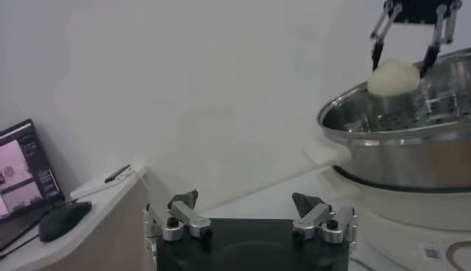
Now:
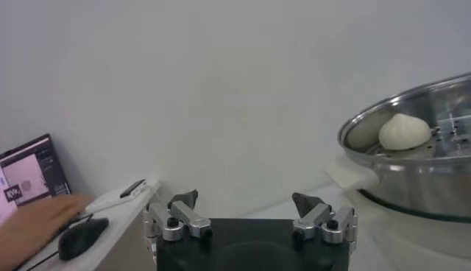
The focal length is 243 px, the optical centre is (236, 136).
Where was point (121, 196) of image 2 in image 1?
[105, 181]
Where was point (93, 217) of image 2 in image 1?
[76, 201]
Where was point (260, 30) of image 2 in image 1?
[245, 13]
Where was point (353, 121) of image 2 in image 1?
[333, 103]
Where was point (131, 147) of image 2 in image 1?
[116, 133]
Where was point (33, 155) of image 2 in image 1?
[15, 141]
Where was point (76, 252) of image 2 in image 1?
[57, 234]
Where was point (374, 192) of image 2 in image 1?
[347, 168]
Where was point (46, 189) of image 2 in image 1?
[30, 175]
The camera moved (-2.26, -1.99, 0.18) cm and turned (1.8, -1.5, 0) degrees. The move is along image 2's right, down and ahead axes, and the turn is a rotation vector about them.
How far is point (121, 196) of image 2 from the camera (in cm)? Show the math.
Match in image 1: (105, 181)
Lens distortion: small
Corrected for the turn = (105, 181) rotated by (-1.8, 1.5, 0) degrees = (112, 188)
Shift in x = 112 - 121 = -9 px, too small to triangulate
Estimated depth ≈ 63.5 cm
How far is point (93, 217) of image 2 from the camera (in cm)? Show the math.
Match in image 1: (76, 201)
Lens distortion: small
Corrected for the turn = (76, 201) rotated by (-1.8, 1.5, 0) degrees = (84, 208)
Shift in x = 84 - 93 = -9 px, too small to triangulate
Estimated depth ≈ 61.2 cm
